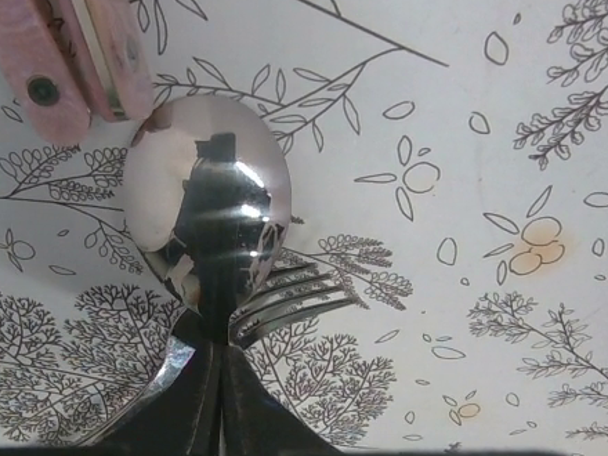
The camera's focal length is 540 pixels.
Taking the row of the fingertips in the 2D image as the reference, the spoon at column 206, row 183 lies above it.
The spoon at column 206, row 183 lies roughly 5.3cm from the fingertips.
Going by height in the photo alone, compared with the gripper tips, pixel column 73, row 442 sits lower.
